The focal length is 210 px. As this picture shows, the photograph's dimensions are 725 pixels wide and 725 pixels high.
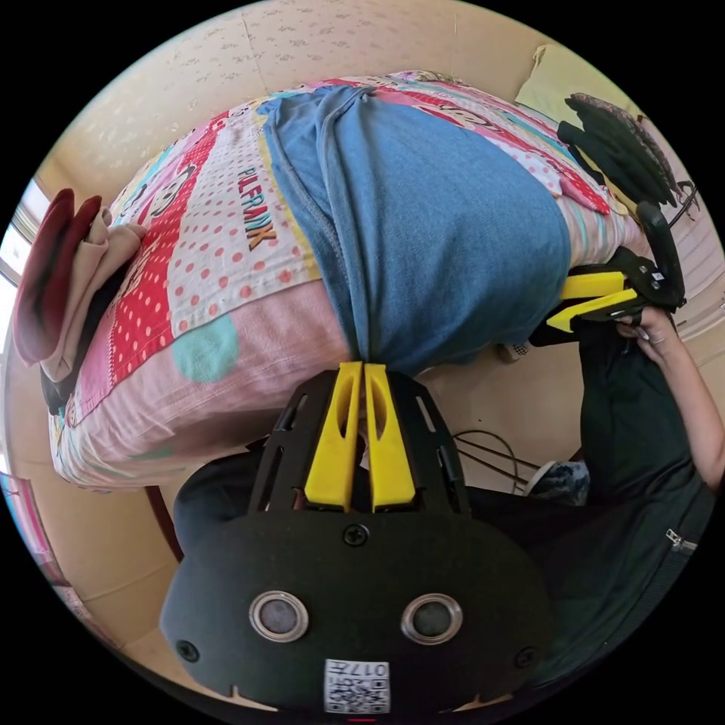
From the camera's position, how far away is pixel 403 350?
0.207 metres

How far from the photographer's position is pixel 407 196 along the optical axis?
16.2 centimetres

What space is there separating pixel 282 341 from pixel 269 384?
0.150ft

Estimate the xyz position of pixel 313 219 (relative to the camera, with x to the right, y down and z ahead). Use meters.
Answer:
(-0.049, -0.137, 0.163)

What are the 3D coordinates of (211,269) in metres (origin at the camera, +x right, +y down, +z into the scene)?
(-0.146, -0.093, 0.156)

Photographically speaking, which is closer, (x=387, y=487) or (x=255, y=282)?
(x=387, y=487)

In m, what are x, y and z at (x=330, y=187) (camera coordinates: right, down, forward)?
(-0.035, -0.174, 0.158)

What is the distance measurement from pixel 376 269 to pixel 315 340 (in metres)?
0.079

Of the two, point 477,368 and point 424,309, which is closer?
point 424,309

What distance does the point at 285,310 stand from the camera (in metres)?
0.163

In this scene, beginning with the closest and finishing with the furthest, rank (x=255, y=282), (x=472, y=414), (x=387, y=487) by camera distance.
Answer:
(x=387, y=487), (x=255, y=282), (x=472, y=414)

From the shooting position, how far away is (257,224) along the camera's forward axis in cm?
16.5

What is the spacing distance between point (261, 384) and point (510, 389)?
3.579 ft

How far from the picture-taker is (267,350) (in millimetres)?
172

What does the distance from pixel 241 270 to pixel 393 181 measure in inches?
6.82

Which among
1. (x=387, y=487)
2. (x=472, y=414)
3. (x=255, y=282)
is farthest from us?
(x=472, y=414)

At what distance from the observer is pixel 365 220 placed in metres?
0.160

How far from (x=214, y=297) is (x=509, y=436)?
115.6cm

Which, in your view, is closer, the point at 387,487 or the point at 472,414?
the point at 387,487

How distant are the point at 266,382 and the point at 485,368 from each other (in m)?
1.010

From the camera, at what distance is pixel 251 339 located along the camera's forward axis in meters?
0.164

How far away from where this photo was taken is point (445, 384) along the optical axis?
945 mm

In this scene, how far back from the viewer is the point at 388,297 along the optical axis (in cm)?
17.6
